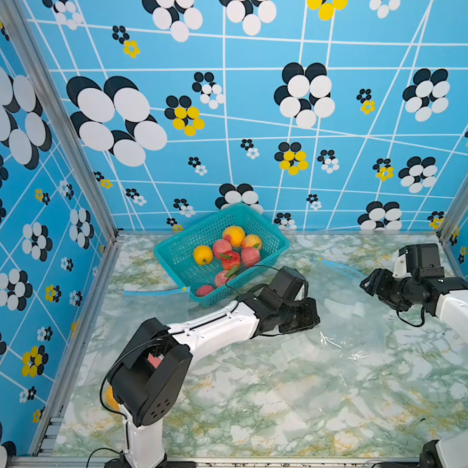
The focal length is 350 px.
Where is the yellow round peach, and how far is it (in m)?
(203, 254), 1.102 m
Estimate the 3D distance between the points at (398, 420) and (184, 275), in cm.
72.4
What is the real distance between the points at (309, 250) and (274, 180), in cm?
26.2
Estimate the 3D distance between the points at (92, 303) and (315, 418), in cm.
75.4
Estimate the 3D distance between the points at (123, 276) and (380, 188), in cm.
88.2
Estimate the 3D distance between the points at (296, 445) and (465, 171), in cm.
93.9
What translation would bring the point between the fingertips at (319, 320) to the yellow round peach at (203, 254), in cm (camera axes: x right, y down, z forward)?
-32.6, -17.3, 22.6
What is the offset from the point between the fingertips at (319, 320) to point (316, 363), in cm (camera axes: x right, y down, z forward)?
0.1, 11.9, 4.3
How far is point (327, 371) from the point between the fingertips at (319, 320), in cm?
14.5
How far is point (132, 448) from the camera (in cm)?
58.4
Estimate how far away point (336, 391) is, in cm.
88.4
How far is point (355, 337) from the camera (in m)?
0.974
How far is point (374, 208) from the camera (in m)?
1.199
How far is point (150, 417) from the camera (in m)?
0.481
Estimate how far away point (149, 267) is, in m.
1.136
